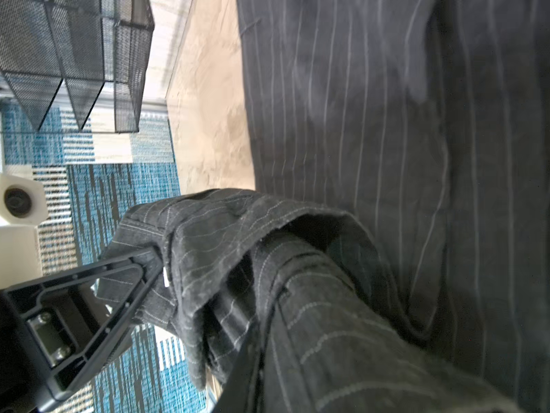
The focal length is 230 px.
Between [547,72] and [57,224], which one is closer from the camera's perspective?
[547,72]

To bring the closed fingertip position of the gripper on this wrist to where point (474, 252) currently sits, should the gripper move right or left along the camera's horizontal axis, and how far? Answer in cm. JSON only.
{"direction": "right", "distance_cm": 9.7}

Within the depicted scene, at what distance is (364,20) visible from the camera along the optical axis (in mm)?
139

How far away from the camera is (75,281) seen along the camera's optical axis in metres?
0.138

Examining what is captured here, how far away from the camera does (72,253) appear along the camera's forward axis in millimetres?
554

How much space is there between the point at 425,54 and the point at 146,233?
0.187m

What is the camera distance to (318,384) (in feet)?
0.167

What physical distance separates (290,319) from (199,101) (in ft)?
1.434

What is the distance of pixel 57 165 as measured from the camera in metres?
0.560

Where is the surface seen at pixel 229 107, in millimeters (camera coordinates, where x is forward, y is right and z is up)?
(323, -63, 129)

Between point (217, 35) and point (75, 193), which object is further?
point (75, 193)

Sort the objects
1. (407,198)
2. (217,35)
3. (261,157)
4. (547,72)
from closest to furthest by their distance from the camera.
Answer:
(547,72) → (407,198) → (261,157) → (217,35)

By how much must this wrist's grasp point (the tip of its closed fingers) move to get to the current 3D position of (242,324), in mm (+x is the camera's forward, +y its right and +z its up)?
(11, -13, -1)

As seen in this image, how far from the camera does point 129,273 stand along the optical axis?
0.150 metres

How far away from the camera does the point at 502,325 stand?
107mm

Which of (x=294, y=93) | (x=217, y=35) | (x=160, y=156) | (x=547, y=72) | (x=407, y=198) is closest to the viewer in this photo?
(x=547, y=72)

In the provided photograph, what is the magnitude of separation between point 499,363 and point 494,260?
4.6 cm

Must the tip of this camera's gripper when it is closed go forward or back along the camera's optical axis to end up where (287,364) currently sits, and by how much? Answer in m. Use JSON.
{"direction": "back", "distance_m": 0.036}

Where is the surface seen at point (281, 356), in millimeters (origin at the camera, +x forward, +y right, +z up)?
(61, 2, -37)

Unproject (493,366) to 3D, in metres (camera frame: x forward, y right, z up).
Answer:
(0.112, 0.104, -0.071)

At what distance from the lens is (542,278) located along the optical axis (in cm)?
9.6

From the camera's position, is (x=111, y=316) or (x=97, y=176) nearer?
(x=111, y=316)

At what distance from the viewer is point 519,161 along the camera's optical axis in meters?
0.096

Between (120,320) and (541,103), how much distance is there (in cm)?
22.5

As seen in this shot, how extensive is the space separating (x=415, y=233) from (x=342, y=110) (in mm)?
87

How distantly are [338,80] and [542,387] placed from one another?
17.8 cm

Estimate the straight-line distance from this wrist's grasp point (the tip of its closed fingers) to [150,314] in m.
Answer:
0.098
